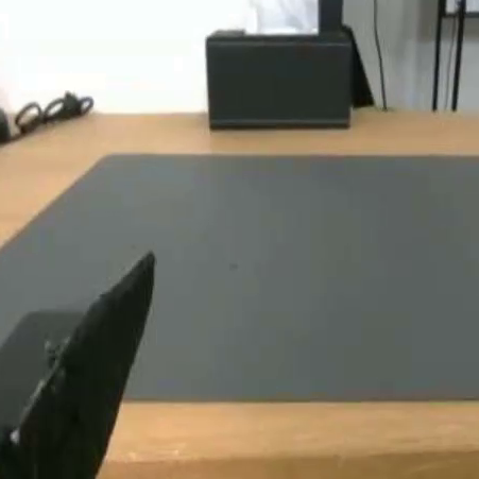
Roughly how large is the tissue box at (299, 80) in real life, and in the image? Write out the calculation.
True size ≈ 19.8 cm
Opposite edges: (207, 80), (351, 80)
Size in pixels = 351 − 207 = 144 px
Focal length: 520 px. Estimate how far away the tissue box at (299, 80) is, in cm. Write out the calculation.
Distance = focal length × true size ÷ size in pixels = 520 × 19.8 ÷ 144 = 71.5 cm
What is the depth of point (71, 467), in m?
0.096
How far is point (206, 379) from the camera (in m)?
0.288
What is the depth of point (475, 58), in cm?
292.0
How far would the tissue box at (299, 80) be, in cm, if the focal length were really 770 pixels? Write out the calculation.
Distance = focal length × true size ÷ size in pixels = 770 × 19.8 ÷ 144 = 105.9 cm
